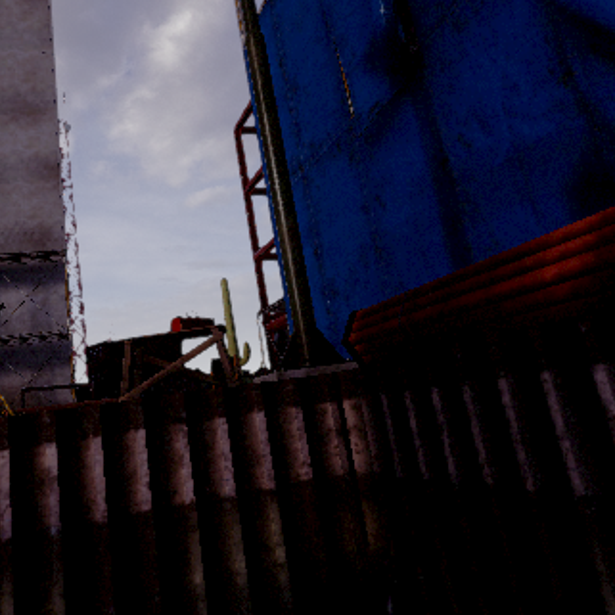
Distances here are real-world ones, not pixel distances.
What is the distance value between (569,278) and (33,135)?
31.8 m

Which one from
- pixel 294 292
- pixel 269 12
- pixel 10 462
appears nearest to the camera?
pixel 10 462

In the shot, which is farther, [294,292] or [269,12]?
[269,12]

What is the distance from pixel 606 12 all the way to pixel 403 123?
6914 mm

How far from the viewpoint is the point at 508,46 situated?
42.7ft

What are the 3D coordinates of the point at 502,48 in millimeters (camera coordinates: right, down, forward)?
(4181, -5639, 13166)

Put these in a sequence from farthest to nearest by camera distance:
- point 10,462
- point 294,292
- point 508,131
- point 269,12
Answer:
point 269,12 > point 508,131 > point 294,292 > point 10,462

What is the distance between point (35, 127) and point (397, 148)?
22.4m

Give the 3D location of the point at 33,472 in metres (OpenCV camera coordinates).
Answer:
(-3.09, 1.81, 6.87)

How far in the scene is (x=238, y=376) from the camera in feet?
90.3

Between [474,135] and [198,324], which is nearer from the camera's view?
[198,324]

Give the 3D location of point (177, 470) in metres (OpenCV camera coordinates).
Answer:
(-1.57, 1.86, 7.42)

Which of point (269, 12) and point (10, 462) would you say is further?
point (269, 12)

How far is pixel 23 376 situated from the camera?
28.4 m

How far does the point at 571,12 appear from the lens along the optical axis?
36.7ft

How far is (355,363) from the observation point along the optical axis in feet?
29.5

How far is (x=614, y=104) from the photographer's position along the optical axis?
35.8 ft

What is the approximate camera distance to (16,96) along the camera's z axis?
30.5 meters

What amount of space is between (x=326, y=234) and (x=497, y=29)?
32.3ft

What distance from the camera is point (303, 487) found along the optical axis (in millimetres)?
7964

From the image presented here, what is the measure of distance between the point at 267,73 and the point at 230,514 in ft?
21.9

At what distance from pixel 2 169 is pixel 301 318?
26.8 m

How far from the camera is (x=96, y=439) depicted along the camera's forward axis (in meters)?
7.06
